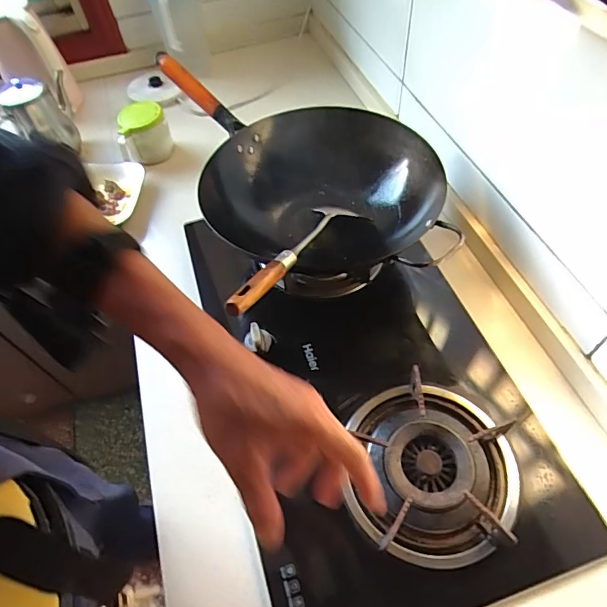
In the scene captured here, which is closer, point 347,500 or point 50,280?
point 50,280

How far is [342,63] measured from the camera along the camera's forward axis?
1041 millimetres

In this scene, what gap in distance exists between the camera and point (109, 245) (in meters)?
0.292

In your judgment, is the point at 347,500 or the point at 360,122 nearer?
the point at 347,500

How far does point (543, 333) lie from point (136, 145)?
0.826 meters

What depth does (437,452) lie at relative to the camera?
22.09 inches

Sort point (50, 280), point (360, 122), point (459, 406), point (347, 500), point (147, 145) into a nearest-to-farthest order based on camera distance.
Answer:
point (50, 280)
point (347, 500)
point (459, 406)
point (360, 122)
point (147, 145)

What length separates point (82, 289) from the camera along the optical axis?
0.292 metres

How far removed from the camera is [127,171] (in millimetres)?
899

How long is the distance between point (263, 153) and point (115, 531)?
84.8cm

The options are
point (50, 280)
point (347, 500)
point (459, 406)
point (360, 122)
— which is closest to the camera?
point (50, 280)

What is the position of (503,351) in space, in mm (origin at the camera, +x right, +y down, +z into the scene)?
(310, 74, 684)

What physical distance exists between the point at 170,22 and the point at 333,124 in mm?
554

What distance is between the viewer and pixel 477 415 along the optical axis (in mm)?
605

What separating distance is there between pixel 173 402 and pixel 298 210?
38.4 cm

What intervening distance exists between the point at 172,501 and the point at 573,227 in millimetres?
1342

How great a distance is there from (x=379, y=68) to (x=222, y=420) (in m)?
0.874

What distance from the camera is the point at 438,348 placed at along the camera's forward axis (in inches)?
43.64

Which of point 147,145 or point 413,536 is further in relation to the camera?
point 147,145

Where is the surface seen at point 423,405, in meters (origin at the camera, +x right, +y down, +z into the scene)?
(0.163, 0.139, 0.599)

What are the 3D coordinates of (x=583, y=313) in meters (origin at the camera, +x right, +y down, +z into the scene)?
(0.419, 0.015, 0.659)

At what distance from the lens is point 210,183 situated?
0.653 metres

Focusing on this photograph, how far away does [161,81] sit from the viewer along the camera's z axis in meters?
1.033
